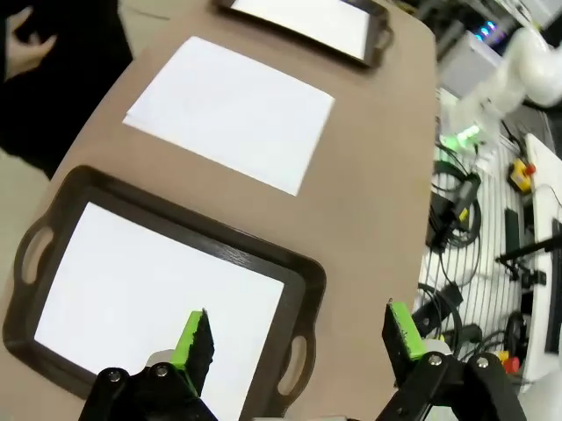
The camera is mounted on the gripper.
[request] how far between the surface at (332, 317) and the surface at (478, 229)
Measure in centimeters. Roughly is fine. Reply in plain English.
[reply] That's roughly 56 centimetres.
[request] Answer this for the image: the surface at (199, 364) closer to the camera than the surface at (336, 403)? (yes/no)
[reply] Yes
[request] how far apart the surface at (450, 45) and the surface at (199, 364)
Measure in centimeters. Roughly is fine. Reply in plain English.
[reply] That's roughly 253 centimetres.
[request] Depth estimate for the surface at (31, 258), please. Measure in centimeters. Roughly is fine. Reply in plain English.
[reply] It's 34 centimetres away.
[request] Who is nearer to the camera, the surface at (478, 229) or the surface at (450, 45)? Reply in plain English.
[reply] The surface at (478, 229) is closer to the camera.
